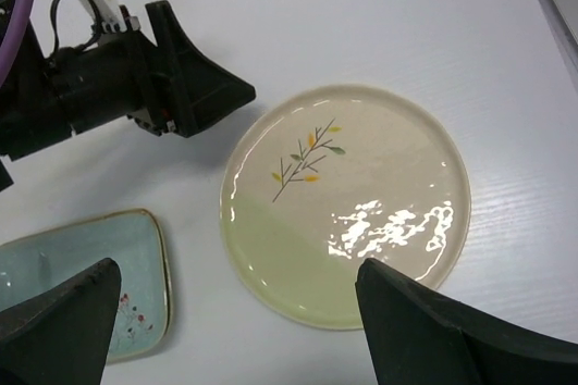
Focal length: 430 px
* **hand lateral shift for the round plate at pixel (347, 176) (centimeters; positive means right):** 9.4
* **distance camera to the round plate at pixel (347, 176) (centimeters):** 36.9
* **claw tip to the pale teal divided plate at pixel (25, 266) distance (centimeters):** 36.7
